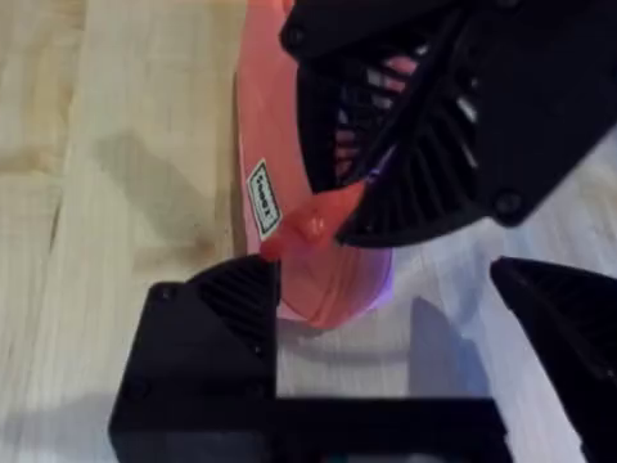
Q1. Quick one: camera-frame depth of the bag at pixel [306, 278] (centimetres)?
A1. 19.9 centimetres.

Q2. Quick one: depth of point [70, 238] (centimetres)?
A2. 26.2 centimetres.

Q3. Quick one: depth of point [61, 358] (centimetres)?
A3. 23.4 centimetres.

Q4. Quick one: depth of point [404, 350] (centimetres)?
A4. 27.3 centimetres.

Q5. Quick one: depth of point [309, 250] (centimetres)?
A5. 18.2 centimetres.

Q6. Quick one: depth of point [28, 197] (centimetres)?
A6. 26.7 centimetres.

